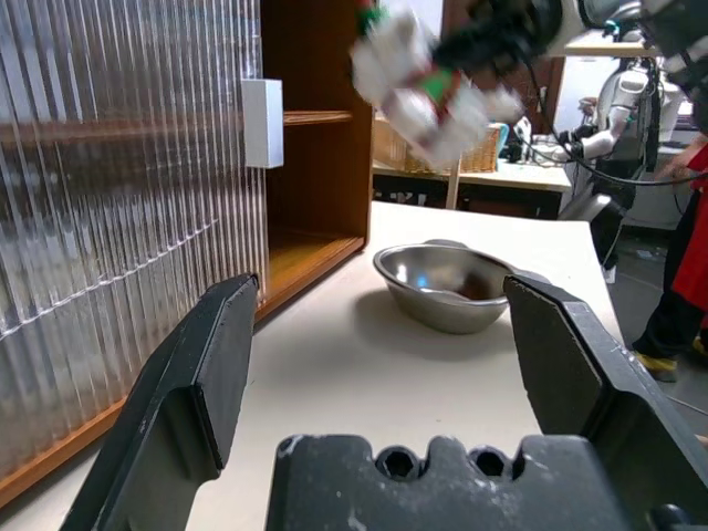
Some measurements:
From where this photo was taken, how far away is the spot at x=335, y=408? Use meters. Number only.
0.286
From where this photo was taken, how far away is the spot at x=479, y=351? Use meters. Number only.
0.354
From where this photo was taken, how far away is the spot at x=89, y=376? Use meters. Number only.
0.239
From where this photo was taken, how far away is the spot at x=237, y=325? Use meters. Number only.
0.091
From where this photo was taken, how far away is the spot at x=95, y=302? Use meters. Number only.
0.235
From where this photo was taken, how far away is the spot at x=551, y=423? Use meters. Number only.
0.085
